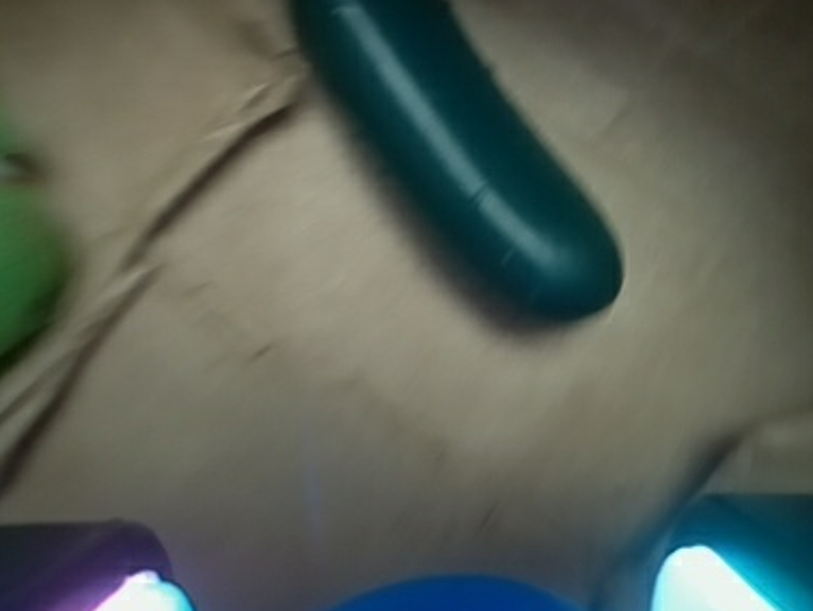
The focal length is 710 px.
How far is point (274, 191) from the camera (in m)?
0.125
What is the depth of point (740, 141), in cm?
12.2
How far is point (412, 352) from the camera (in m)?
0.127
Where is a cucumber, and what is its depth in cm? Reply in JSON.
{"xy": [382, 37], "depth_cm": 10.4}
